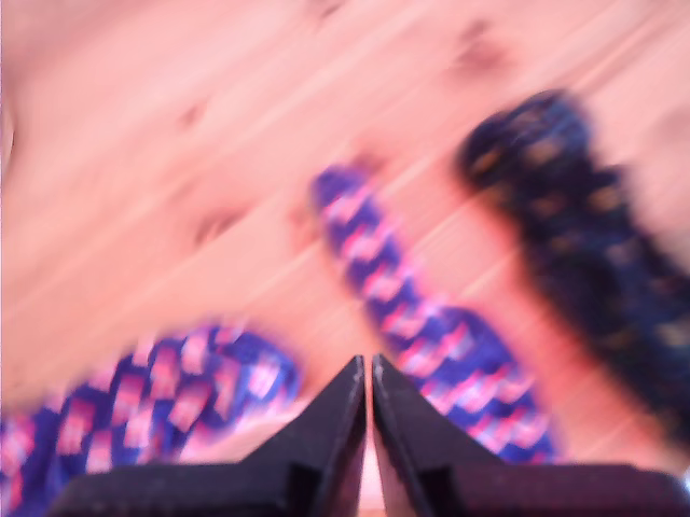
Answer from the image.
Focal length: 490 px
Operator: Can you tell if the surface at 242,285 is closer to the camera than the surface at 358,36?
Robot: Yep
Operator: How far do you reckon the surface at 242,285 is from the surface at 262,425?
Robot: ~92 mm
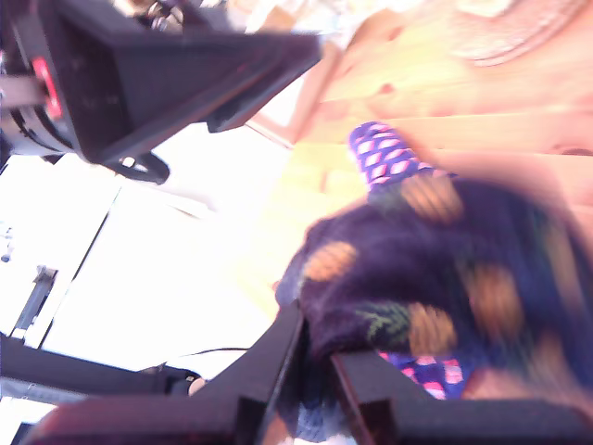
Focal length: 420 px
Operator: Can you tell if the surface at 403,156 is closer to the camera than the surface at 108,222?
Robot: Yep
Operator: How far do you reckon the surface at 578,53 is from the surface at 403,156?
Robot: ~201 mm
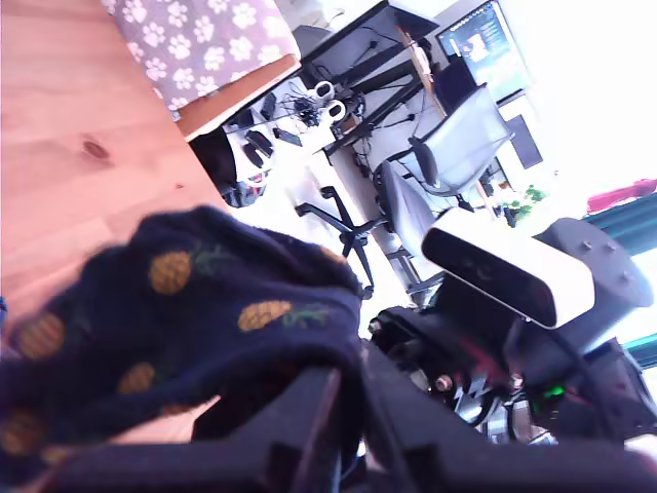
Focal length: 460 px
Operator: Can you tell if the surface at 7,420 is closer to the camera than the surface at 550,139?
Robot: Yep
Operator: How far do you reckon the surface at 359,156 is from the surface at 316,330?
Robot: ~3112 mm
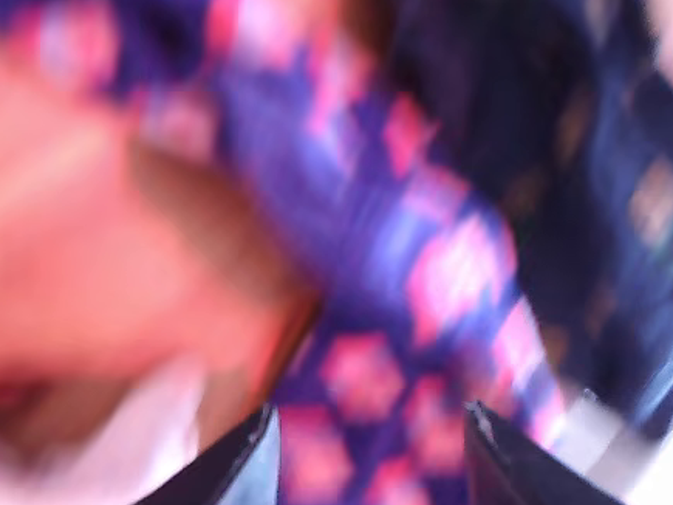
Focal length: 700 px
Operator: Can you tell if the surface at 568,437 is closer to the camera than the surface at 164,16?
Robot: Nope
Operator: How far do you reckon the surface at 164,16 is from the surface at 127,268?
Robot: ~59 mm
